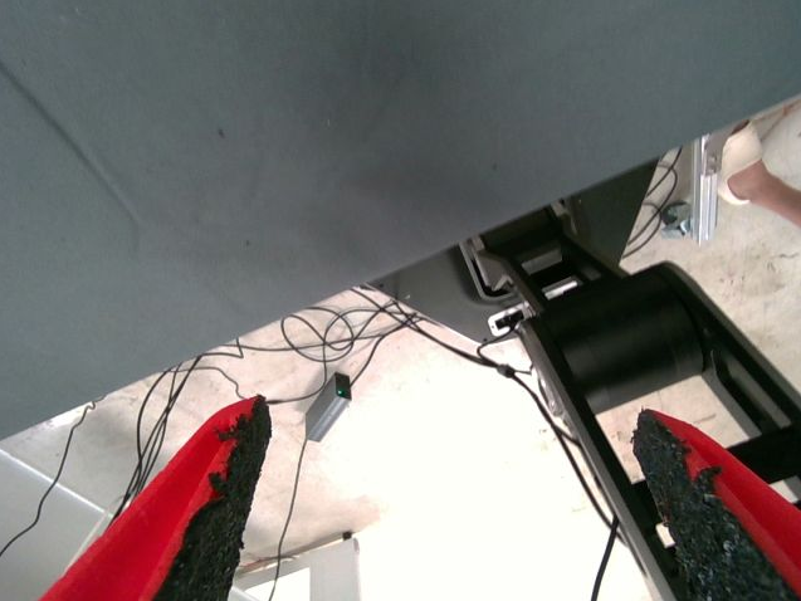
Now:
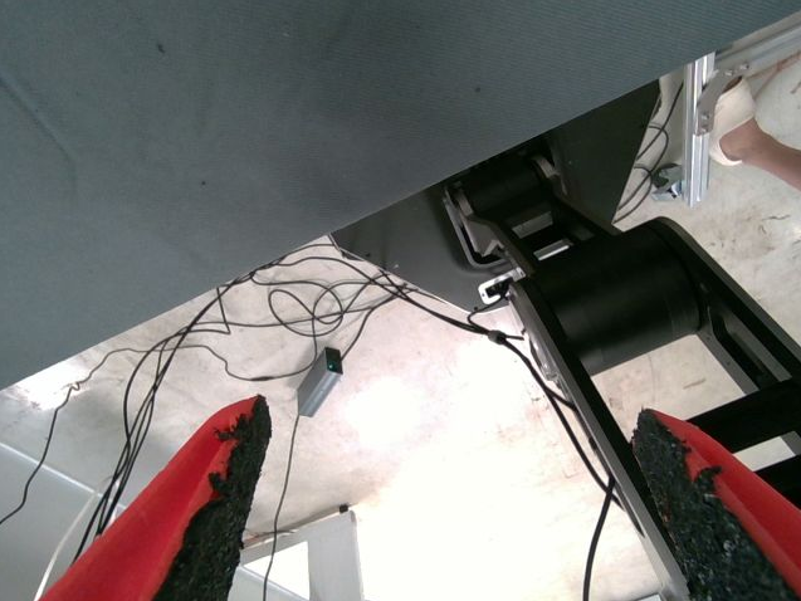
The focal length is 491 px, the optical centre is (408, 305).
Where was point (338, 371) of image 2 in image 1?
[347, 397]
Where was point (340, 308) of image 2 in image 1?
[350, 335]
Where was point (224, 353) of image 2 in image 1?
[235, 376]
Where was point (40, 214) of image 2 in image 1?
[105, 268]
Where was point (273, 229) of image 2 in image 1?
[306, 283]
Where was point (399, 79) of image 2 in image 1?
[425, 159]
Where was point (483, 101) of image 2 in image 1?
[499, 176]
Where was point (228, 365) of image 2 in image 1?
[238, 387]
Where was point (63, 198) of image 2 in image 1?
[125, 254]
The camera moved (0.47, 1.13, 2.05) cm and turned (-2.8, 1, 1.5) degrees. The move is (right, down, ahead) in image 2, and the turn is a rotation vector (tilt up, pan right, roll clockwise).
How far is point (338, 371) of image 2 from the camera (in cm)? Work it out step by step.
Same point in image 1: (347, 397)
Lens distortion: small
With the camera's turn undone = (347, 397) rotated by (2.8, -1, -1.5) degrees = (341, 374)
Disparity in x = 341 − 338 = 3 px, too small to triangulate
Depth by eye ≈ 139.6 cm
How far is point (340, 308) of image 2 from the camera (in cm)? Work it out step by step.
Same point in image 1: (350, 335)
Lens distortion: small
With the camera's turn undone = (350, 335) rotated by (2.8, -1, -1.5) degrees = (342, 313)
Disparity in y = 313 − 308 = 5 px, too small to triangulate
Depth by eye ≈ 134.6 cm
